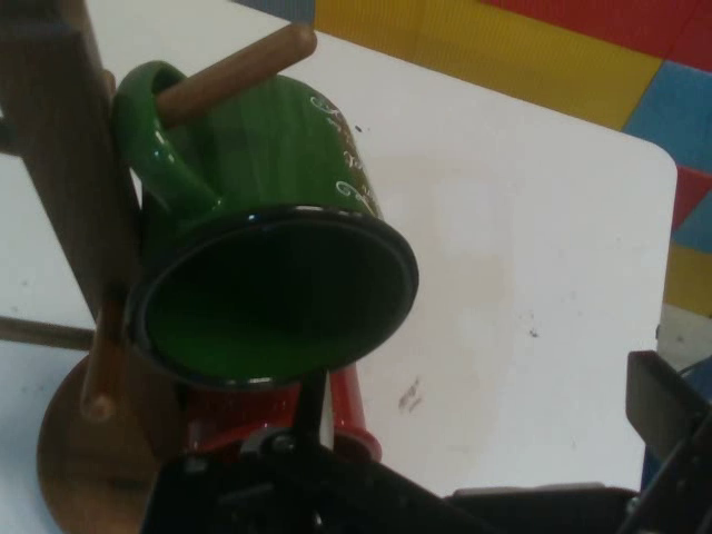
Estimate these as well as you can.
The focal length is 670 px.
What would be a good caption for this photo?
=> A mug hanging from a wooden stand above a white table.
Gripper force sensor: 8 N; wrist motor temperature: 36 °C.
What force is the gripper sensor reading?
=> The gripper force sensor reads 8 N.
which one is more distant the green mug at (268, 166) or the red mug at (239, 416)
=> The red mug.
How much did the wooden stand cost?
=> I can't tell the stand's price from a photo.
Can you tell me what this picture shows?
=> A green mug with a dark rim hangs on a wooden peg stand on a white table, with something red below it, black gripper parts in front and colourful flooring beyond.
